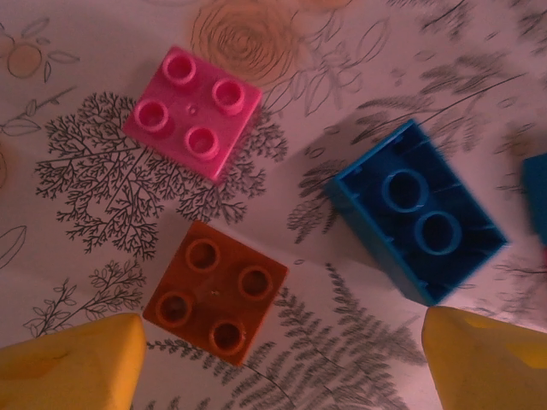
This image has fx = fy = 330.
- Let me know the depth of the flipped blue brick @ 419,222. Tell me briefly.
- 9.9 cm.
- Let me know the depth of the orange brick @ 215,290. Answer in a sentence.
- The camera is 9.4 cm from the orange brick @ 215,290.
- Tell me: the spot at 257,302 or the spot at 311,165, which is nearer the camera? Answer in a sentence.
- The spot at 257,302 is nearer.
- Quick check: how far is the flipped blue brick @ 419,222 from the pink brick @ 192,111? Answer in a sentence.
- They're about 7.5 cm apart.
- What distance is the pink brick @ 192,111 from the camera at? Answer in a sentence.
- It's about 9.9 cm away.
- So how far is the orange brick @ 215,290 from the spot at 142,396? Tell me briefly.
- Somewhere around 5.0 cm.
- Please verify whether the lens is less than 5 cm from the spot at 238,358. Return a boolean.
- false
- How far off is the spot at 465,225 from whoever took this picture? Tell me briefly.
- Estimated at 10.6 cm.
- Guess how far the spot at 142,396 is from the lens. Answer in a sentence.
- The camera is 10.8 cm from the spot at 142,396.
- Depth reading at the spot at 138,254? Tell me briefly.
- Close to 11.3 cm.
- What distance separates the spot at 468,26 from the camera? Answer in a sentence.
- The depth is 13.0 cm.
